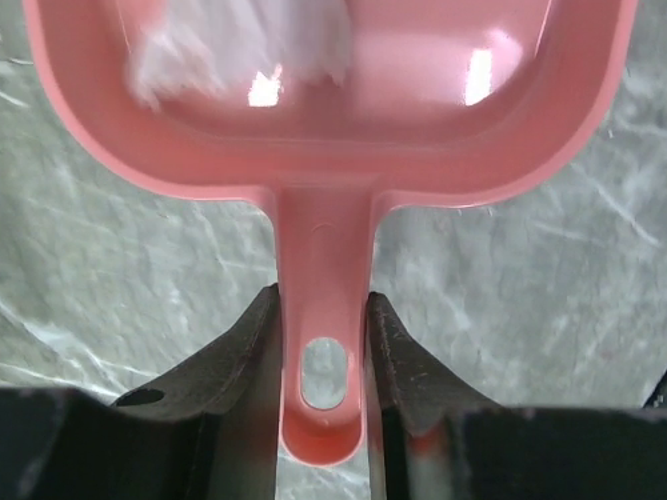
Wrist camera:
In terms of depth, which comes first from the camera: the spot at pixel column 204, row 438 or the spot at pixel column 219, row 372? Tell me briefly. -> The spot at pixel column 204, row 438, it seems.
Please tell me the depth of the spot at pixel column 342, row 42 as seen from the camera. Answer in m. Tell me briefly. -> Approximately 0.144m.
Does the camera see the spot at pixel column 583, row 356 at a greater distance than the spot at pixel column 375, row 118? -> Yes.
What is the direct line distance between the spot at pixel column 342, row 42 and the spot at pixel column 436, row 356? Answer in m. Tell me briefly. -> 0.133m
